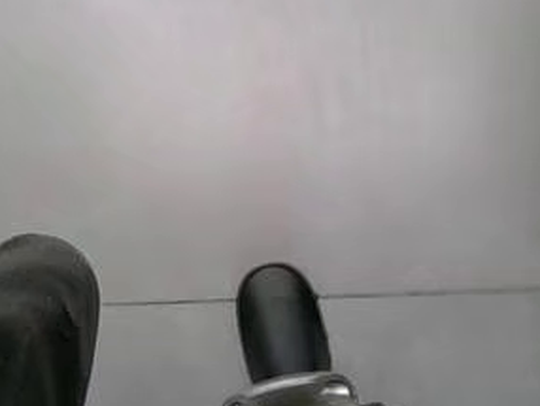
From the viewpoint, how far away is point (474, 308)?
0.642m

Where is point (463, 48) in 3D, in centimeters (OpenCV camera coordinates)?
(16.1, -12.8, 64.0)

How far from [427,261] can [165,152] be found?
0.776ft

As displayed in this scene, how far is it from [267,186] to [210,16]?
14.6cm

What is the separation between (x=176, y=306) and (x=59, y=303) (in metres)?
0.562

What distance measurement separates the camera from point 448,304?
2.106 feet

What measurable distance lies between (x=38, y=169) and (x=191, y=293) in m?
0.162

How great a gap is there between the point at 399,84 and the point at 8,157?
328 millimetres

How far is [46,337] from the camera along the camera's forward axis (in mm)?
79

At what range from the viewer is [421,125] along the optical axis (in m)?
0.641

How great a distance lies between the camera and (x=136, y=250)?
64.0 centimetres

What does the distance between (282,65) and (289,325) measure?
213 millimetres

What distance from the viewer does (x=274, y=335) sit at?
593 mm

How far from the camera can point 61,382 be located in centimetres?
8.2

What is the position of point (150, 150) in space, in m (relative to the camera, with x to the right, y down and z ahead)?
(-0.098, -0.043, 0.640)

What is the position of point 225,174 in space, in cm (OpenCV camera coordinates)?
(-3.6, -2.3, 64.0)

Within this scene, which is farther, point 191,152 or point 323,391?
point 191,152

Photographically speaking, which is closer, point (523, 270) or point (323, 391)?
point (323, 391)

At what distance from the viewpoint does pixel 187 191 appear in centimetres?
64.0

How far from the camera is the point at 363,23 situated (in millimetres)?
639

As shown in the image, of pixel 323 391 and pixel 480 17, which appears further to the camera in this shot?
pixel 480 17
